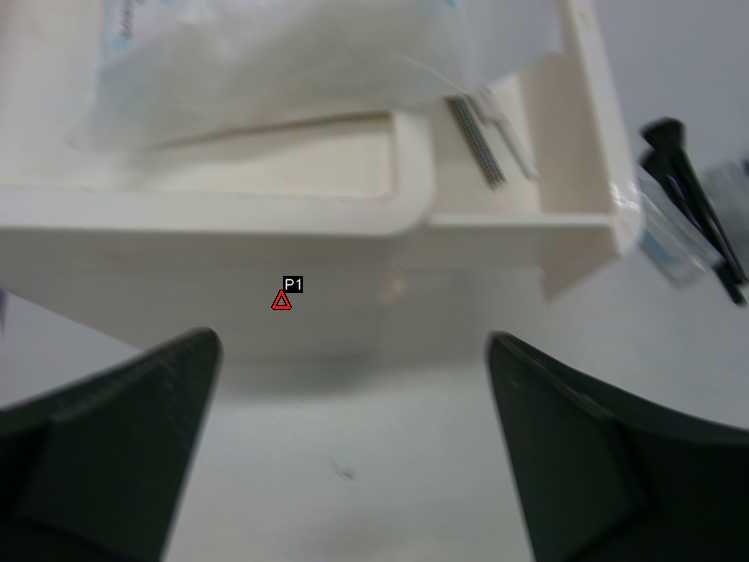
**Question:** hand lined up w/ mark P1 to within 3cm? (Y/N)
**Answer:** N

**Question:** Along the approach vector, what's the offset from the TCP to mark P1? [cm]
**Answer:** 5.6cm

